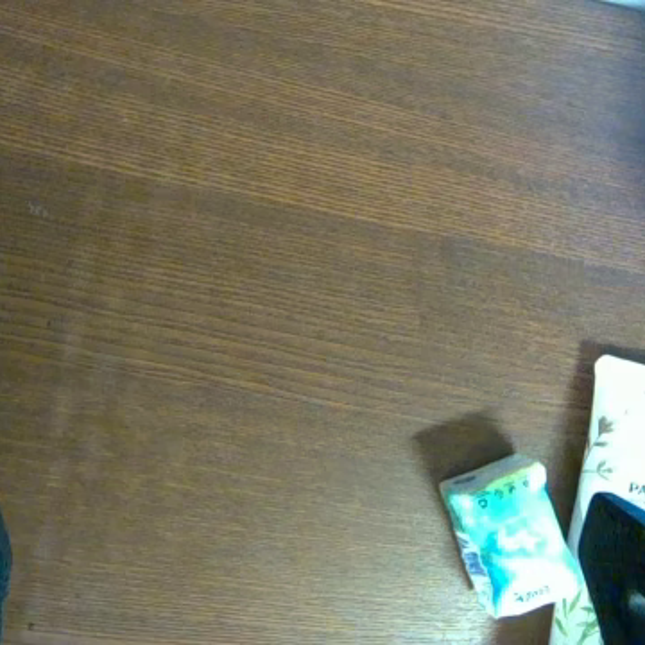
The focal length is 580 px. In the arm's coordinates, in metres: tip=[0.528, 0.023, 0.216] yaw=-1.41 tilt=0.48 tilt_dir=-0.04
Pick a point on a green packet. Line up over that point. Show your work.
Green packet: pixel (522, 567)
Where the gripper would land: (254, 388)
Gap right in the image ≈ 0.137 m
Gap up in the image ≈ -0.089 m
Image right, in the arm's axes = (cos(yaw), sin(yaw)) = (cos(-1.41), sin(-1.41)) = (0.160, -0.987)
Image up, in the arm's axes = (-sin(yaw), cos(yaw)) = (0.987, 0.160)
Move = gap right × image right + gap up × image up = 0.137 × (0.160, -0.987) + (-0.089) × (0.987, 0.160) = (-0.066, -0.149) m
New position = tip + move = (0.528, 0.023) + (-0.066, -0.149) = (0.462, -0.126) m
Distance to move = √((-0.066)² + (-0.149)²) = 0.163 m
Lined up to begin with (within 0.02 m)? 0.163 ≥ 0.02, so no
